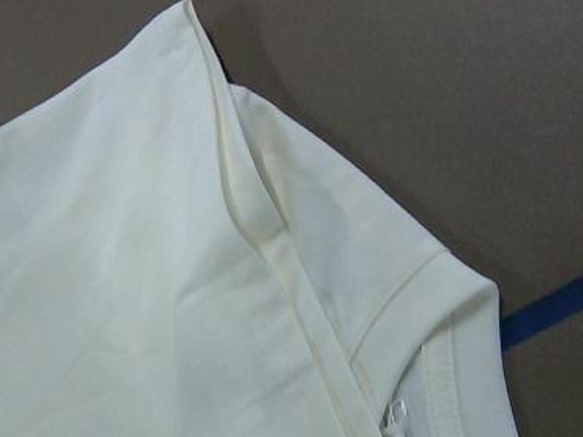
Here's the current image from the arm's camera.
How far into the scene is the point at (388, 377), counting from the camera?
[A] 36.8 cm
[B] 53.2 cm
[C] 17.6 cm
[D] 25.4 cm
[D] 25.4 cm
ok so the point at (115, 366) and the point at (518, 333), which one is further away from the camera in this shot
[A] the point at (115, 366)
[B] the point at (518, 333)
[A] the point at (115, 366)
Estimate how far from the lens the point at (365, 433) is.
[A] 25.7 cm
[B] 14.6 cm
[C] 45.1 cm
[D] 79.1 cm
[A] 25.7 cm
How far away does the point at (433, 403) sit from the point where this was shot?
[A] 44.2 cm
[B] 24.5 cm
[B] 24.5 cm
For this image, determine the depth of the point at (210, 329).
[A] 52.6 cm
[B] 90.3 cm
[C] 30.6 cm
[C] 30.6 cm
Please report the distance between the lens and the point at (520, 165).
[A] 24.8 cm
[B] 8.3 cm
[C] 4.8 cm
[D] 14.4 cm
[A] 24.8 cm
